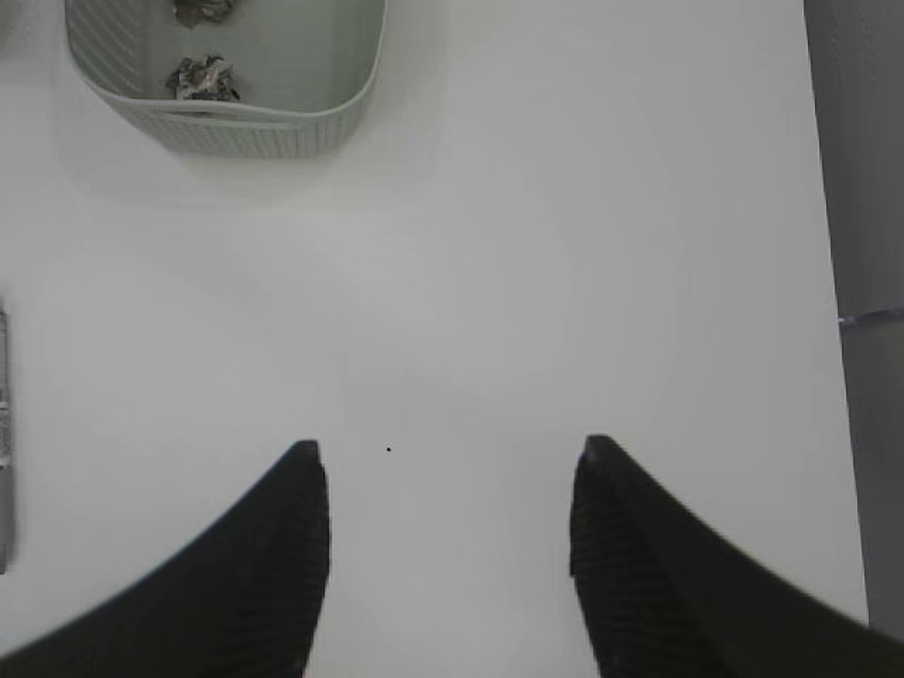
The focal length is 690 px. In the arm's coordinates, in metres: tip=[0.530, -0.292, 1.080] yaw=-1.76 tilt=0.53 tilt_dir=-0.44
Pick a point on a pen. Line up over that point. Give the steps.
Pen: pixel (7, 523)
Where the gripper would land: (370, 395)
Error right in the image ≈ -0.193 m
Error up in the image ≈ -0.065 m
Image right, in the arm's axes = (cos(yaw), sin(yaw)) = (cos(-1.76), sin(-1.76)) = (-0.188, -0.982)
Image up, in the arm's axes = (-sin(yaw), cos(yaw)) = (0.982, -0.188)
Move = error right · image right + error up · image up = -0.193 · (-0.188, -0.982) + (-0.065) · (0.982, -0.188) = (-0.028, 0.202) m
Goal = tip + move = (0.530, -0.292) + (-0.028, 0.202) = (0.502, -0.090) m
Length of the move = √((-0.028)² + 0.202²) = 0.204 m
Already lined up (within 0.02 m)? 0.204 ≥ 0.02, so no
